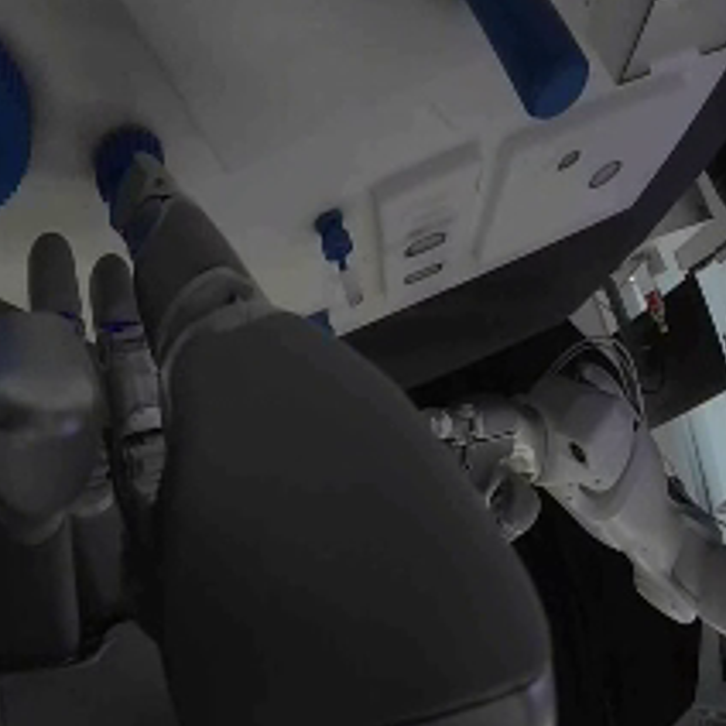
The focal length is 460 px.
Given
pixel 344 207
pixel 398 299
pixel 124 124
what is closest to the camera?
pixel 124 124

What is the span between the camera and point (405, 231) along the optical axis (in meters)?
0.250

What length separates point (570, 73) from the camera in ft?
0.304

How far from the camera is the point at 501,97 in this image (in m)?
0.187

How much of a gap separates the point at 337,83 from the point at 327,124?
1.9cm

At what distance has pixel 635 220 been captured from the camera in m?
0.448

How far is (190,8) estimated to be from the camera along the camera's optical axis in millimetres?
92

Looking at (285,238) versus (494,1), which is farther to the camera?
(285,238)

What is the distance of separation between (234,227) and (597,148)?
0.222m

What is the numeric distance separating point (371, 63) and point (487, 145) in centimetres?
9.9

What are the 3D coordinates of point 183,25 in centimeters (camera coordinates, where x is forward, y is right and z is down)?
(9.5, -4.0, -6.7)

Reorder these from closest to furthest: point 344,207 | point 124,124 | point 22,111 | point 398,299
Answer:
point 22,111, point 124,124, point 344,207, point 398,299

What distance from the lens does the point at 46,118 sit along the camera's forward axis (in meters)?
0.105

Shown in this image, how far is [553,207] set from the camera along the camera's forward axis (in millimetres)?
318

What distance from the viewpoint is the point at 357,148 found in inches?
7.15

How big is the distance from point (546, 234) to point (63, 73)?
1.147ft

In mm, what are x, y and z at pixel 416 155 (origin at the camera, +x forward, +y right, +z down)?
(202, 26, -73)

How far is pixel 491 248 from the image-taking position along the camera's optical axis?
33.7 centimetres

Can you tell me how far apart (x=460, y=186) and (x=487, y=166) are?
17 mm

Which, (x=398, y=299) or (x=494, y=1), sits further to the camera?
(x=398, y=299)

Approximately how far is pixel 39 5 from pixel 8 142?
0.030 metres

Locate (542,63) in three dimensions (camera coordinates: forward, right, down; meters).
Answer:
(0.093, 0.042, -0.051)
